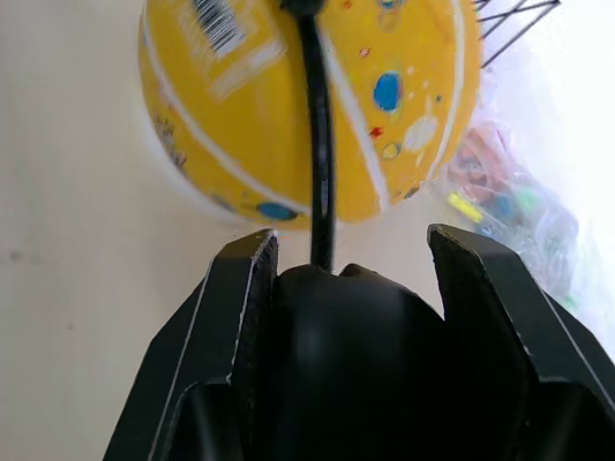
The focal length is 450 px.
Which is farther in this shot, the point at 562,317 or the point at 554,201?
the point at 554,201

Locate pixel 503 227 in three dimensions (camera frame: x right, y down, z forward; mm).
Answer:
(211, -3, 487)

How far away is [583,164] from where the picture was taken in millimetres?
647

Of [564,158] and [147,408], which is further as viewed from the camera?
[564,158]

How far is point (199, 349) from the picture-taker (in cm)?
6.3

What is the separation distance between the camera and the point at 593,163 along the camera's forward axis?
2.097 feet

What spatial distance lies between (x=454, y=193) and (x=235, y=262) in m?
0.42

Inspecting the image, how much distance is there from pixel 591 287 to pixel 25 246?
69.3 centimetres

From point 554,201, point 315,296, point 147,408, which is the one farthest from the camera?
point 554,201

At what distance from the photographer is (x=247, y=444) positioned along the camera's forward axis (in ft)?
0.21

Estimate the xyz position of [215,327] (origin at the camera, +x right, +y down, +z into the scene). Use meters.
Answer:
(-0.013, 0.014, 0.065)

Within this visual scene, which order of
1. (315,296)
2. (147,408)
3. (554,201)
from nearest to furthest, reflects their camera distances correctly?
(147,408) → (315,296) → (554,201)

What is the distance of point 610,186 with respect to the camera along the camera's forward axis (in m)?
0.63

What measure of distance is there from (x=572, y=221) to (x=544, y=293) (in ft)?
2.02

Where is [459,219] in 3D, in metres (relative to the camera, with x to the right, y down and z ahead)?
(0.155, -0.011, 0.461)

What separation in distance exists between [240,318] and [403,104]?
0.12 m

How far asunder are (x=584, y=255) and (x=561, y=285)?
6.81 inches

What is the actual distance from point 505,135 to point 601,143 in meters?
0.16

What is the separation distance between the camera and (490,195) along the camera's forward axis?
50.0cm

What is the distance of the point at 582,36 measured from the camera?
64.2 cm

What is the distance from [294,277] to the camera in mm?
89

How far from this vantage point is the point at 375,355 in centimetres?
7.3

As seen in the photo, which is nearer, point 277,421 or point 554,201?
point 277,421
